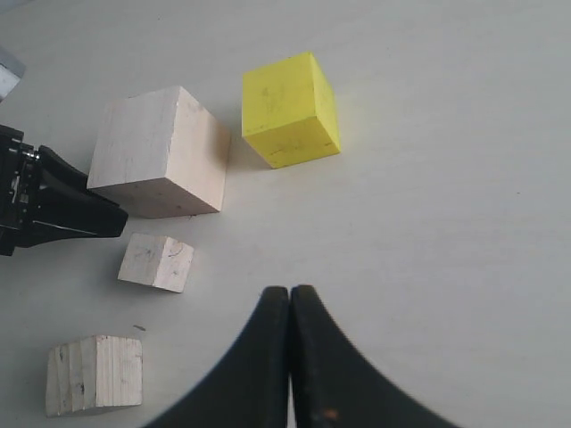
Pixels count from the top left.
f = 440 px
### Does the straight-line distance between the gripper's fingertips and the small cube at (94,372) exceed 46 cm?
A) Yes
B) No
B)

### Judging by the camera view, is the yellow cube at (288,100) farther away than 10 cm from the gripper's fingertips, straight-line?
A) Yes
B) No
A)

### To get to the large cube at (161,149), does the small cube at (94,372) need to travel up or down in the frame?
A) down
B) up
B)

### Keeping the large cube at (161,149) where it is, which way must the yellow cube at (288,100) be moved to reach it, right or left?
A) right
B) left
B)

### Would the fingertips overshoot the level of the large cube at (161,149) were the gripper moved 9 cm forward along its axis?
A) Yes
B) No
B)

